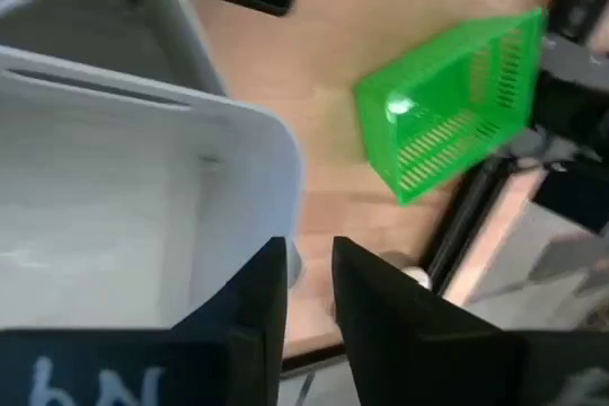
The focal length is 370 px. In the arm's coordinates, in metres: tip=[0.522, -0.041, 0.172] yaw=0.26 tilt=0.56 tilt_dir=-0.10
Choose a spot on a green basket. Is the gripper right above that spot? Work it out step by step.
Green basket: at (444, 102)
Spot straight below the gripper: (153, 111)
Offset right in the picture ≈ 0.276 m
Offset up in the picture ≈ -0.028 m (measured parallel to the ground, though from here the point appears above the landing spot)
Picture right, in the arm's axes = (cos(yaw), sin(yaw)) = (cos(0.26), sin(0.26)) = (0.966, 0.257)
Picture up, in the arm's axes = (-sin(yaw), cos(yaw)) = (-0.257, 0.966)
Move = offset right · picture right + offset up · picture up = 0.276 · (0.966, 0.257) + (-0.028) · (-0.257, 0.966) = (0.274, 0.044) m
New position = tip + move = (0.522, -0.041) + (0.274, 0.044) = (0.796, 0.003) m
Length of the move = √(0.274² + 0.044²) = 0.278 m
Lined up (within 0.02 m)? 0.278 ≥ 0.02, so no
